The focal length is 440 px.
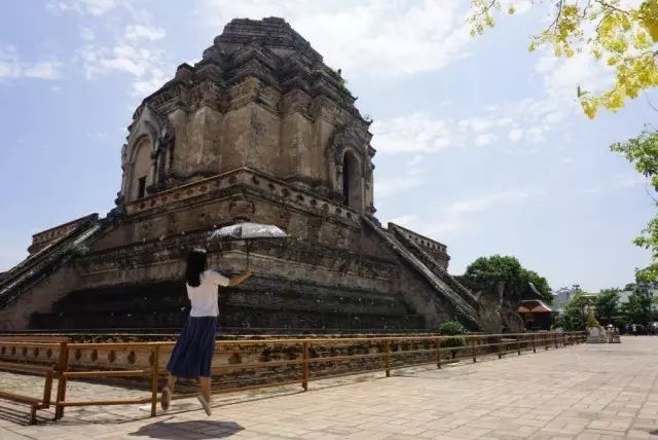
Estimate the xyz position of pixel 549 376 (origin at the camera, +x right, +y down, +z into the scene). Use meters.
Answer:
(4.50, 3.20, 9.00)

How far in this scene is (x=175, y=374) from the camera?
5297mm

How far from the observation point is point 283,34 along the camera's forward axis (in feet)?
76.5

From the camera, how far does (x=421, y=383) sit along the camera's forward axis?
8.02m

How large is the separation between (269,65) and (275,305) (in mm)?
13354

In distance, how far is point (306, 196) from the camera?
16.6 m

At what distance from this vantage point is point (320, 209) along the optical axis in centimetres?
1734

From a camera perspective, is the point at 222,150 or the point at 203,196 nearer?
the point at 203,196

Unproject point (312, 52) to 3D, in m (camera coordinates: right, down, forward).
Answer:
(-0.93, -9.20, 24.30)

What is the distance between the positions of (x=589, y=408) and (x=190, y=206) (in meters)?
12.9

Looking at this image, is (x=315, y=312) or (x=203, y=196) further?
(x=203, y=196)

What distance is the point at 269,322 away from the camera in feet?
34.1

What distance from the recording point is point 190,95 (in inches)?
785

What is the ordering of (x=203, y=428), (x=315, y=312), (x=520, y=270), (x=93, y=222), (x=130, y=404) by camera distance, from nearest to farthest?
(x=203, y=428) < (x=130, y=404) < (x=315, y=312) < (x=93, y=222) < (x=520, y=270)

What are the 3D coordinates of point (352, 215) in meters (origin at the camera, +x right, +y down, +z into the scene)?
(1.01, -0.20, 19.17)

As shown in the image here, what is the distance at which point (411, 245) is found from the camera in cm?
2008

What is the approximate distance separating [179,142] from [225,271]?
10.4 metres

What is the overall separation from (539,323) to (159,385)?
34.3 meters

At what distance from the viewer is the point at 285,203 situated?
50.0 ft

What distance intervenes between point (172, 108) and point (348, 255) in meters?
11.2

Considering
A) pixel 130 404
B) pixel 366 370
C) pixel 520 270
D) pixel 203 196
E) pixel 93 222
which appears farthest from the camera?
pixel 520 270

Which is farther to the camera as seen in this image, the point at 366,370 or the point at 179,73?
the point at 179,73

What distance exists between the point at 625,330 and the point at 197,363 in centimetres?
6720
